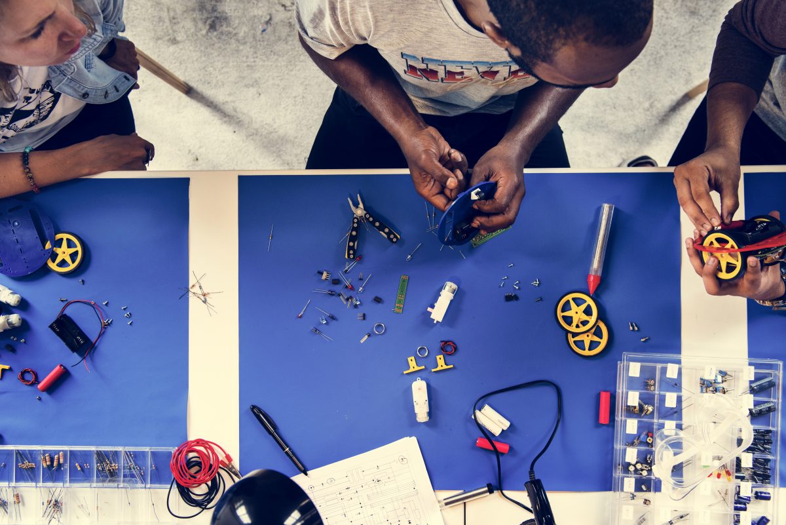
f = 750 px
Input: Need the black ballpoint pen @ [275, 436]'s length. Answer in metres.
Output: approx. 0.143 m
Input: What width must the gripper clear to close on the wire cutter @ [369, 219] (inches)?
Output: approx. 3.1 in
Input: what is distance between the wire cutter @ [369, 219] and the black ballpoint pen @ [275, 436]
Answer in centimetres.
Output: approx. 38.2 cm
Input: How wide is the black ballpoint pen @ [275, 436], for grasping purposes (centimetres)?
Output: approx. 0.9 cm
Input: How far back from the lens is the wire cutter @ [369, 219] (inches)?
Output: approx. 47.9 in
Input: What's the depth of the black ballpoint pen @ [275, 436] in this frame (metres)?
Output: approx. 1.202 m
